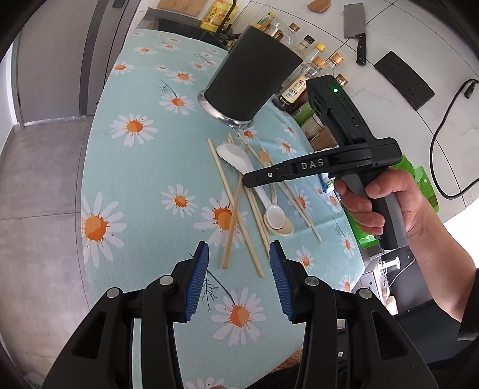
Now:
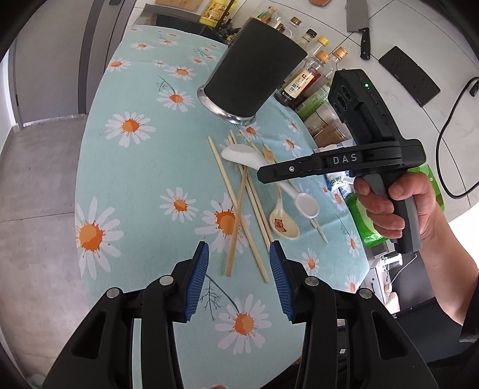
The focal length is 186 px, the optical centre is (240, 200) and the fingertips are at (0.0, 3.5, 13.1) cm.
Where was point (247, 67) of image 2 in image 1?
[245, 73]
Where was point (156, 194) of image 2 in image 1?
[157, 191]
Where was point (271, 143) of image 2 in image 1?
[268, 146]
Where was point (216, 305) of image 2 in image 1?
[212, 296]
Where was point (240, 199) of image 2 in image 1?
[237, 197]
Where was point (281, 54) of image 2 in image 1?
[278, 61]
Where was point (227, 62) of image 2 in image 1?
[227, 68]
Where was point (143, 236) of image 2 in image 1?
[145, 229]
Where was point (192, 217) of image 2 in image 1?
[191, 212]
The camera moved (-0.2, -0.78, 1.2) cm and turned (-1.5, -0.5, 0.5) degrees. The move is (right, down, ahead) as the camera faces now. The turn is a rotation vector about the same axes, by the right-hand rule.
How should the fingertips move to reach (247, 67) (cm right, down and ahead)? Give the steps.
Match in image 1: (245, 73)
Lens distortion: too large to triangulate
Depth by eye: about 20.7 cm
Right of the camera: about 0.9 cm
Down from the camera: about -18.4 cm
From the fingertips = (right, down, depth) - fingertips = (0.9, -18.4, 20.7) - (0.0, 3.5, 13.1) = (0.9, -21.9, 7.6) cm
Is that point where the fingertips would close? no
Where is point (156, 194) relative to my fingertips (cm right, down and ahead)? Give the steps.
Match in image 1: (157, 191)
Lens distortion: small
With the camera's turn undone = (157, 191) rotated by (1.5, 0.5, -0.5) degrees = (159, 187)
Parallax in y = 187 - 194 = -7 px, too small to triangulate
Depth by eye: about 16.2 cm
Right of the camera: about -8.0 cm
Down from the camera: about -0.6 cm
From the fingertips = (right, down, depth) - fingertips = (-8.0, -0.6, 16.2) - (0.0, 3.5, 13.1) = (-8.0, -4.1, 3.1) cm
Is that point where the fingertips would close? no
